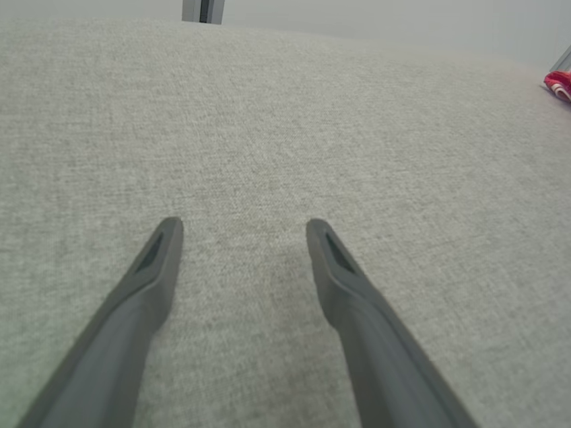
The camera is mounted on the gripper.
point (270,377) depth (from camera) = 0.087 m
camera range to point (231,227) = 0.114 m
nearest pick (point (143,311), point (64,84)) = point (143,311)
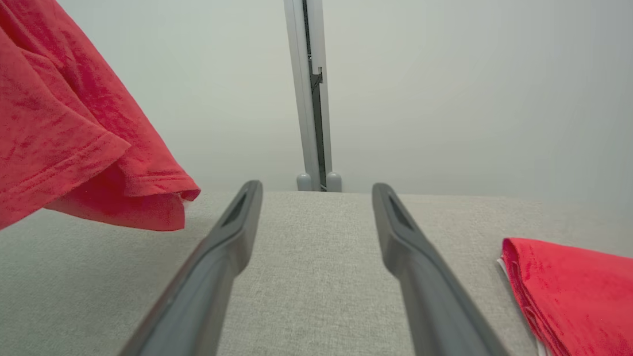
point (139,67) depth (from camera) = 0.657 m
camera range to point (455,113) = 0.600 m
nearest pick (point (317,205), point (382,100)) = point (317,205)
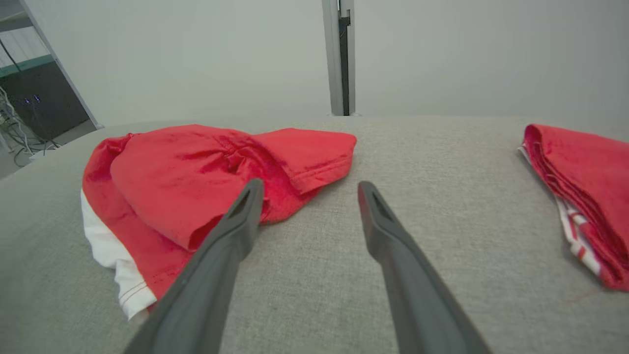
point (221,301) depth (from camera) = 0.065 m
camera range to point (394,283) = 0.067 m
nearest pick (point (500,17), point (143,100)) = point (500,17)
